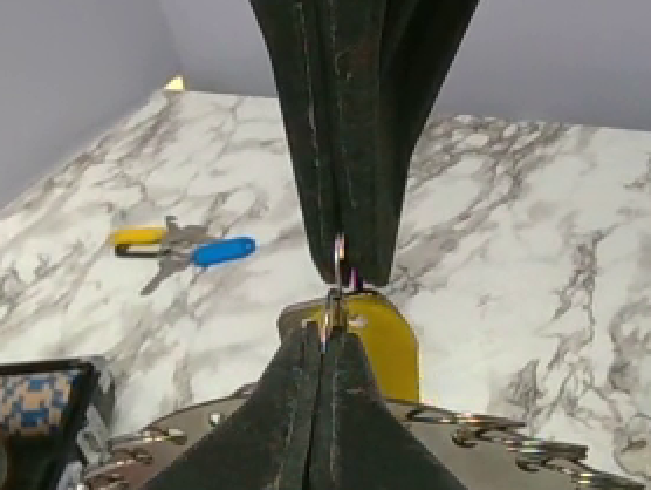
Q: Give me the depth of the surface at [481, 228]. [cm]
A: Maybe 67.4 cm.
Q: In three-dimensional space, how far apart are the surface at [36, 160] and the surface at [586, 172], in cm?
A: roughly 49.5 cm
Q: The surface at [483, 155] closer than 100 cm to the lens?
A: yes
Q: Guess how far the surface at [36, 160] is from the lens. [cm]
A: Estimated at 86.0 cm.
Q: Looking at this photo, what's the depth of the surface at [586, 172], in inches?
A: Roughly 28.1 in from the viewpoint.
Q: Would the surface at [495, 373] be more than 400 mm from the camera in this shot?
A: yes
